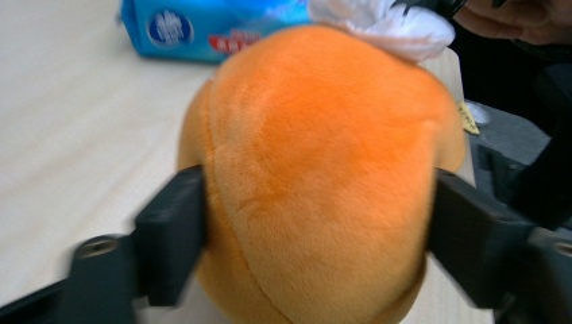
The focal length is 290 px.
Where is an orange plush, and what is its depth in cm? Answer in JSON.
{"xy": [323, 131], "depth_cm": 7.3}
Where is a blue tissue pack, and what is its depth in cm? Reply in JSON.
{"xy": [184, 30], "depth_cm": 23.6}
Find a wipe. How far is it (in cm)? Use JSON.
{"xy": [402, 29], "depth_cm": 10.2}
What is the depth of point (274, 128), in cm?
7.4
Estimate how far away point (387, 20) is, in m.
0.103
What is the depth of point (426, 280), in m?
0.164
